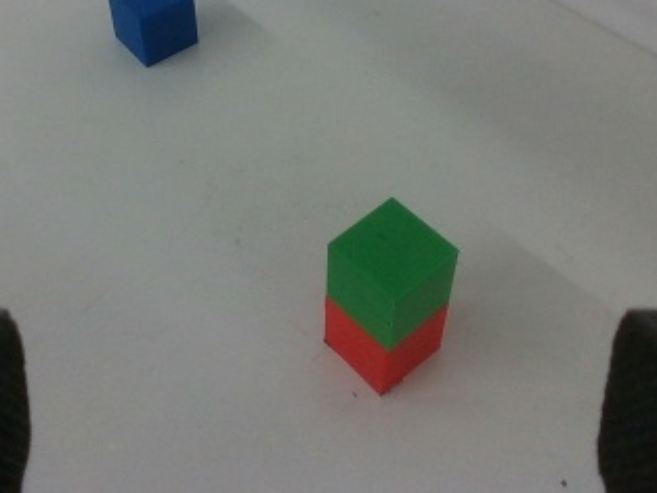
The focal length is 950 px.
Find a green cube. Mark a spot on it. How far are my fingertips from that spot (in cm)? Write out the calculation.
Where the fingertips would meet: pixel (317, 381), depth: about 11.9 cm
Green cube: pixel (393, 259), depth: about 49.4 cm
Ahead = object depth - fingertip depth = 49.4 - 11.9 = 37.5 cm
Right of the fingertips: about 6.0 cm
Down from the fingertips: about 3.7 cm
Straight-line distance = sqrt(ahead^2 + right^2 + down^2) = sqrt(37.5^2 + 6.0^2 + 3.7^2) = 38.2 cm
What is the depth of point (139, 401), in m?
0.558
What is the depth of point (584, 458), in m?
0.530
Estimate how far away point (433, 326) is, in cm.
54.0
